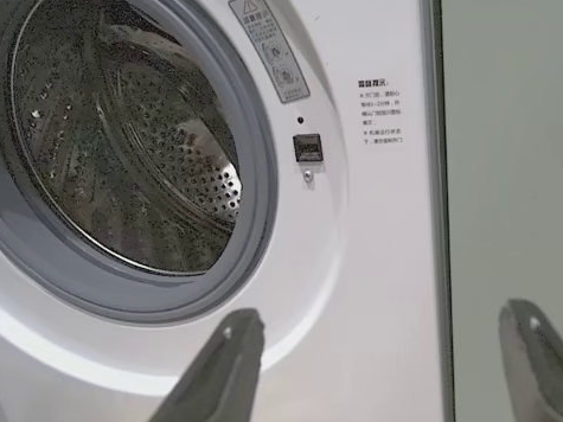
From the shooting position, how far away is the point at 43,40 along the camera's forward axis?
61.8 centimetres

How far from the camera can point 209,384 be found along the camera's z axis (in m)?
0.09

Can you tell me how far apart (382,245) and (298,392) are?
18.3 cm

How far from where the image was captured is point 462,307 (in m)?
0.45

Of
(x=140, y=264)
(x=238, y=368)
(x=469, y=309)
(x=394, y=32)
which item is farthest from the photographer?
(x=140, y=264)

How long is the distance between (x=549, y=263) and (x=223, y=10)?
1.002ft

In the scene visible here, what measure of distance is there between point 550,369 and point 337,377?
0.46 m

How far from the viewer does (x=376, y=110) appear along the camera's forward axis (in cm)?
41.4

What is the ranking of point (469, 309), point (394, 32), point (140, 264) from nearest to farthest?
point (394, 32) < point (469, 309) < point (140, 264)

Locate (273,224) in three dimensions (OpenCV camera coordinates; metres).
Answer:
(-0.006, 0.012, 0.510)

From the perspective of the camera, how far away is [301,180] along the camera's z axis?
47.8 cm

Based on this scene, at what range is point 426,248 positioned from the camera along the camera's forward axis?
0.44 metres

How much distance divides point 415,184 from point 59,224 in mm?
409

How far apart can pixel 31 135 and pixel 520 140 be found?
50.1cm

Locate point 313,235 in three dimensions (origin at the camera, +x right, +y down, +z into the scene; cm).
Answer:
(2.7, 2.1, 49.4)

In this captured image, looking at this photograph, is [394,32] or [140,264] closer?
[394,32]

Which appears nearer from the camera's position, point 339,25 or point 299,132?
point 339,25

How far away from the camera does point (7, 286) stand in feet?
2.12

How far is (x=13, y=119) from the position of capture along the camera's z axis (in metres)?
0.63

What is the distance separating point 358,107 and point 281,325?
22.6cm

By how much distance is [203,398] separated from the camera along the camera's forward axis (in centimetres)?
8.4

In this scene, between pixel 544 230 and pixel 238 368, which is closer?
pixel 238 368

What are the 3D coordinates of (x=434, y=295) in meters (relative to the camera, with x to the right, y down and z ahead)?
(0.123, 0.069, 0.457)
